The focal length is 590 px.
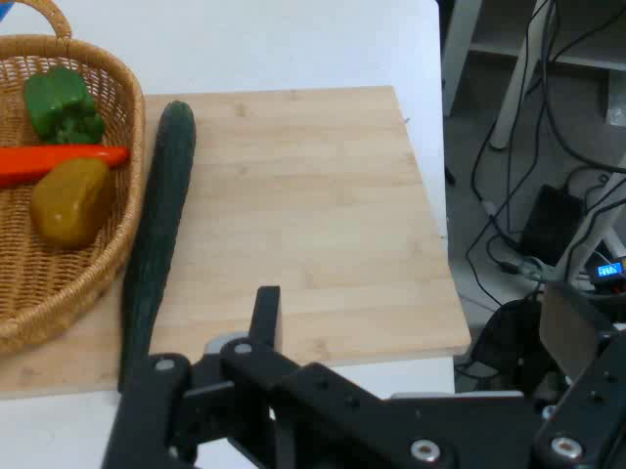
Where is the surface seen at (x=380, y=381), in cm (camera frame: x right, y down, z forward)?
(5.7, 12.6, 50.6)

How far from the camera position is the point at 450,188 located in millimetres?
1483

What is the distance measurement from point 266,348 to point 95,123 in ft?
1.783

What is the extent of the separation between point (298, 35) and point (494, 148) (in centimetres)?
90.1

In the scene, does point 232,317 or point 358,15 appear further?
point 358,15

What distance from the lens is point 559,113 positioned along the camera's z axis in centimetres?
165.2

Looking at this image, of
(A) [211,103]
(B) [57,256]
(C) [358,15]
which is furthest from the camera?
(C) [358,15]

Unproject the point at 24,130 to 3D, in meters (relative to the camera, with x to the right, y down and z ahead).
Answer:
(-0.313, -0.112, 0.648)

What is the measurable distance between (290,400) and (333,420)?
1.3 centimetres

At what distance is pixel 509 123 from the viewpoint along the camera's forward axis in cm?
148.9

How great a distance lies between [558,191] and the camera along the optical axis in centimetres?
136.5

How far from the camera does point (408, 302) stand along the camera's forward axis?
54.8 cm

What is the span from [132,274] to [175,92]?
0.292 metres

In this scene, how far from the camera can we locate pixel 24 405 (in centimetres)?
47.6

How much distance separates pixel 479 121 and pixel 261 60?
1.009 m

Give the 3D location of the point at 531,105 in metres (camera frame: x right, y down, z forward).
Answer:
(0.617, -0.366, 1.691)

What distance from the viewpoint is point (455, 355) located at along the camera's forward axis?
0.534 m

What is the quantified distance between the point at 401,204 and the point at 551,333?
1.460 ft

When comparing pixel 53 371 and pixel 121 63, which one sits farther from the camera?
pixel 121 63

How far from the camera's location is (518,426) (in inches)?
4.26

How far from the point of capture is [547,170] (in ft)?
4.997

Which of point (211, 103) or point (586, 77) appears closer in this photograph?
point (211, 103)

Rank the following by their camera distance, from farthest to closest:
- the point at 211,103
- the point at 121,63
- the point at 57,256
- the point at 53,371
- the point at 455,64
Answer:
the point at 455,64, the point at 211,103, the point at 121,63, the point at 57,256, the point at 53,371
